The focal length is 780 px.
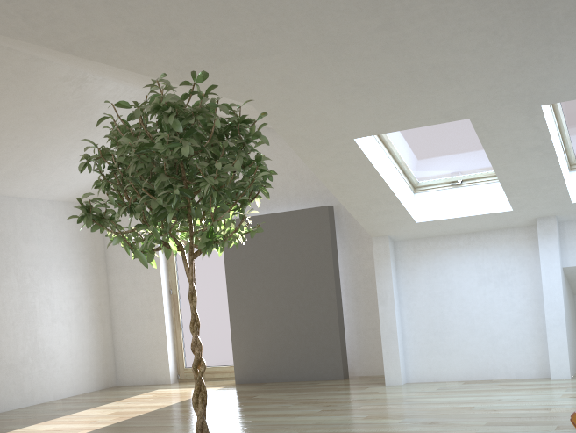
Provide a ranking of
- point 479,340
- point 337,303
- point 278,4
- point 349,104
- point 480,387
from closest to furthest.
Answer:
point 278,4, point 349,104, point 480,387, point 479,340, point 337,303

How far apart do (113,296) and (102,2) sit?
271 inches

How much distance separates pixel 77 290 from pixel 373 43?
698 cm

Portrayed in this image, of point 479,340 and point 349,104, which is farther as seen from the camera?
point 479,340

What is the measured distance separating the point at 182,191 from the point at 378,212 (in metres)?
5.84

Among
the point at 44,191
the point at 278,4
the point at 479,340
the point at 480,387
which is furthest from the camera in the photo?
the point at 44,191

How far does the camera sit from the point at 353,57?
601 centimetres

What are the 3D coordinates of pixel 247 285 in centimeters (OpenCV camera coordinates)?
(-54, 93, 1049)

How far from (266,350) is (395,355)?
216cm

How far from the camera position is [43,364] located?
1048cm

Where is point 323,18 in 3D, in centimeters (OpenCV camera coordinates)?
(25, -138, 564)

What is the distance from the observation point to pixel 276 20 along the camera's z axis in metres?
5.71

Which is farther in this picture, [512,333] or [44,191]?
[44,191]

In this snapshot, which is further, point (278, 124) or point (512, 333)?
point (512, 333)

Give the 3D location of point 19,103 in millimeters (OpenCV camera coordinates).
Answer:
(-2840, -1184, 8491)

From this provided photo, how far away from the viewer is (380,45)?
5850 mm

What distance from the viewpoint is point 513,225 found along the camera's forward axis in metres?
8.41

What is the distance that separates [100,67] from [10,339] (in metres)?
4.67

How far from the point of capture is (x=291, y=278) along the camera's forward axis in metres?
10.2

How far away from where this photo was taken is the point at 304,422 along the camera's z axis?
22.4 ft

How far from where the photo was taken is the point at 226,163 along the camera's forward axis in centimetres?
276

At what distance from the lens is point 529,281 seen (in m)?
8.36

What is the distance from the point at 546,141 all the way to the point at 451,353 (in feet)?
9.50
